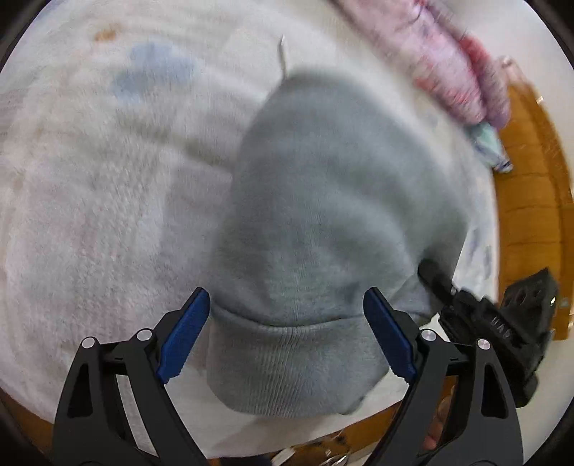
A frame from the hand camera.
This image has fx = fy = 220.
For this image, determine the depth of point (220, 62). Measure in centimeters. Just the number. -> 16.6
How far is point (183, 386) from me, looking through this camera, in centimeters? Just the number. -> 13.1
Guess how far point (174, 78) is from the lens. Measure in centimeters. Just the number. -> 14.4
Would you say point (335, 378) lies more than 5.3 centimetres from where the camera is? -> yes
need distance point (220, 62) to point (335, 378)
Measure in centimeters. Just the number. -> 28.6
How far is point (183, 386) to point (174, 78), in centimeters? Just the number. -> 26.7
depth from camera for point (348, 302)
Measure in centimeters. Just the number. -> 12.2
